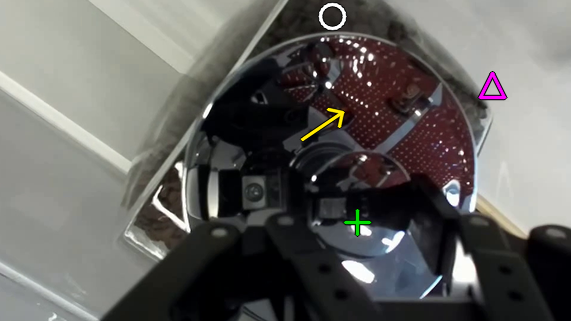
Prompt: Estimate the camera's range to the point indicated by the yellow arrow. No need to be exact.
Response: Around 7 inches

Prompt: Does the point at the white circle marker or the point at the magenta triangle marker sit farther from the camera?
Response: The point at the magenta triangle marker

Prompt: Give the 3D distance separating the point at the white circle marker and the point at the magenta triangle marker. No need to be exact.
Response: Around 6 inches

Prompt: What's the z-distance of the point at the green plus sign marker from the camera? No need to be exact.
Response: Around 7 inches

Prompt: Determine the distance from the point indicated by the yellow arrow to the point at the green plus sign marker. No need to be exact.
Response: Around 2 inches

